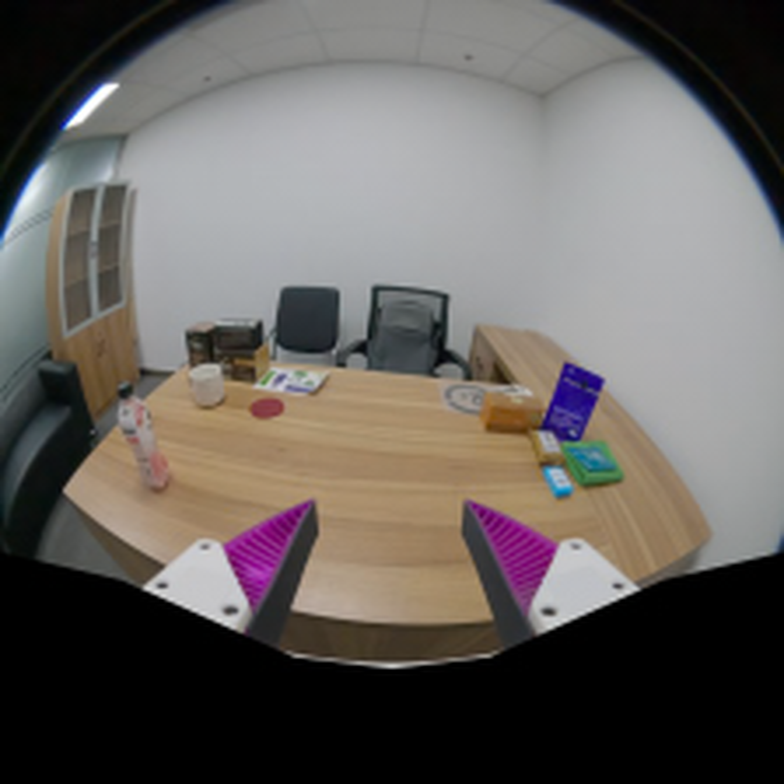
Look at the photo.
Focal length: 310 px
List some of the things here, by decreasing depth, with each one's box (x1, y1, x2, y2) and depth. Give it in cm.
black office chair: [270, 287, 340, 357]; 170.7 cm
black office chair: [336, 284, 472, 382]; 149.4 cm
wooden cabinet: [469, 326, 511, 385]; 143.0 cm
magazine: [256, 368, 329, 396]; 85.5 cm
orange box: [217, 340, 270, 382]; 79.0 cm
black box: [186, 322, 214, 368]; 76.4 cm
red round coaster: [248, 399, 284, 420]; 71.6 cm
orange box: [480, 392, 546, 434]; 70.2 cm
purple box: [542, 364, 606, 441]; 67.6 cm
white mug: [189, 364, 224, 406]; 64.4 cm
orange box: [528, 430, 567, 466]; 61.4 cm
green package: [560, 441, 623, 486]; 58.5 cm
blue small box: [542, 466, 574, 497]; 55.6 cm
pink bottle: [119, 382, 168, 490]; 35.6 cm

